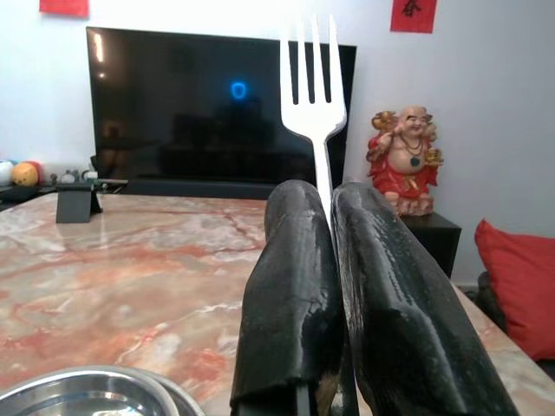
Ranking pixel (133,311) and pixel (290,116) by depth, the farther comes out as pixel (133,311).
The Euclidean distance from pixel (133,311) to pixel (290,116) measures 35.5 cm.
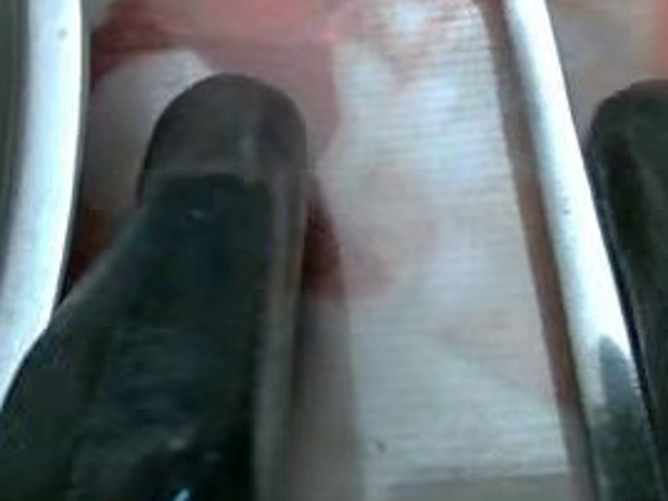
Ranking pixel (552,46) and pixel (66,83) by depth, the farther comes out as pixel (552,46).
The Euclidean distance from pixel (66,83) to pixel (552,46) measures 5.6 cm.
